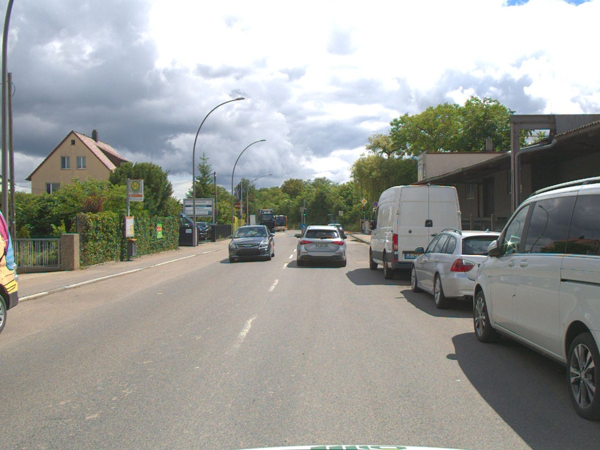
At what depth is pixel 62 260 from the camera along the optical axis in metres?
21.8

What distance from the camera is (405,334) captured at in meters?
8.51

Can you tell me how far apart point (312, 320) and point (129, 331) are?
2749 millimetres

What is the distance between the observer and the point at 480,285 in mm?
8379

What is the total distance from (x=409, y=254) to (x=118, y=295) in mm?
7476

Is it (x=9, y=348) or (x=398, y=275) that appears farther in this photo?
(x=398, y=275)

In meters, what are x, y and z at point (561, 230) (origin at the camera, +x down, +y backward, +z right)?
(0.05, -5.64, 2.47)

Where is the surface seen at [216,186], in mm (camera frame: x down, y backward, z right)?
(-3798, -63940, -8717)

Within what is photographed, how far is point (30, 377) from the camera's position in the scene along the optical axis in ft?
20.7

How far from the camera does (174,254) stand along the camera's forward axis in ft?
107

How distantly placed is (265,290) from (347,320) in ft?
14.6

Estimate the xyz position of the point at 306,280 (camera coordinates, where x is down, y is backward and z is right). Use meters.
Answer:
(1.41, -16.24, 0.18)

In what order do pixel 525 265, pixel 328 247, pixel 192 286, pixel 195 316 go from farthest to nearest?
pixel 328 247 > pixel 192 286 > pixel 195 316 > pixel 525 265

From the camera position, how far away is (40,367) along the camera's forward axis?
6.74 metres

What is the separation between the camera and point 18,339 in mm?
8495

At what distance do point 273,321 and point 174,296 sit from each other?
4.16m

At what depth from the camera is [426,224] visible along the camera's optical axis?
16.1 meters

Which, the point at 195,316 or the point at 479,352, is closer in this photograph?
the point at 479,352

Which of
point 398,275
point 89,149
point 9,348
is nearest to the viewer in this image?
point 9,348

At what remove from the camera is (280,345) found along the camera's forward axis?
7.65 meters

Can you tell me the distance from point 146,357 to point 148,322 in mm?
2620

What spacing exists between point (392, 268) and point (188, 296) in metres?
6.43

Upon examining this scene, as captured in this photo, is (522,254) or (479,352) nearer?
(522,254)
